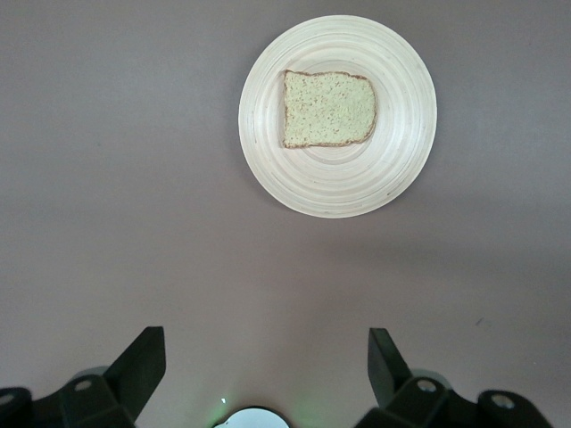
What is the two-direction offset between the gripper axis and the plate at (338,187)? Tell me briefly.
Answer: The gripper should go 3.6 in right and 3.0 in up.
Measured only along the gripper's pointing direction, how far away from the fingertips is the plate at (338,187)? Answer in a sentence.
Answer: The axial distance from the jaws to the plate is 16.3 in.
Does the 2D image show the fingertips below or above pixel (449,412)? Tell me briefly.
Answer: In the 2D image, the fingertips are above pixel (449,412).
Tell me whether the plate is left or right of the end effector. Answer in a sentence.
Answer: From the hand's current position, the plate is to the right.
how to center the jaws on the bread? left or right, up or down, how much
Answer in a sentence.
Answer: The sideways and vertical offset from the gripper's axis to the bread is 2.8 in right and 7.7 in up.
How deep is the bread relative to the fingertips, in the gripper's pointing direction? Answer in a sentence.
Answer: The gripper's remaining advance to be level with the bread is 15.3 in.
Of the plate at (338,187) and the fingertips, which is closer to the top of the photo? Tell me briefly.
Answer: The plate at (338,187) is nearer the top of the photo than the fingertips.
